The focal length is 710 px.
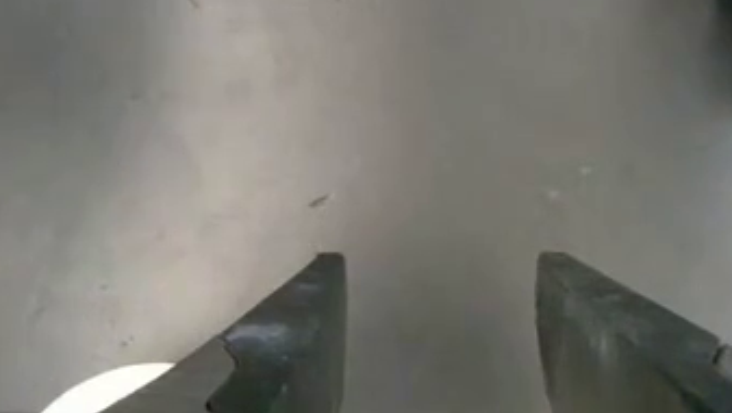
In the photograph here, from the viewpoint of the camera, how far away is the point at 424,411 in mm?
233

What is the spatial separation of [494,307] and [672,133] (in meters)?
0.089

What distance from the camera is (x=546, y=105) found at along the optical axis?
24.8 centimetres

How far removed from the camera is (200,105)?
24.6 cm

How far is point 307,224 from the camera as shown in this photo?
241mm

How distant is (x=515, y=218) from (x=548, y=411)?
0.211ft

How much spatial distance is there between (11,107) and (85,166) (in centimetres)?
3.5

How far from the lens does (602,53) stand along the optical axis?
251 mm

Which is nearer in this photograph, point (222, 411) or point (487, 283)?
point (222, 411)

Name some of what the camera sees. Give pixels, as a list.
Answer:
- white-lidded can (101, 401)

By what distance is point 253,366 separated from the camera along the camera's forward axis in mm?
71

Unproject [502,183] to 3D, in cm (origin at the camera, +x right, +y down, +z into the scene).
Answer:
(4.7, -0.8, 24.4)

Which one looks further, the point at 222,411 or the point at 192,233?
the point at 192,233

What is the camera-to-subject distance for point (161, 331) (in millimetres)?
235

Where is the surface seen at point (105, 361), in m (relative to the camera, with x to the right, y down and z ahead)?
(-0.086, 0.051, 0.233)

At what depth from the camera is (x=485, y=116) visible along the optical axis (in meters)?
0.247

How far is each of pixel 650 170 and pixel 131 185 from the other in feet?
0.591
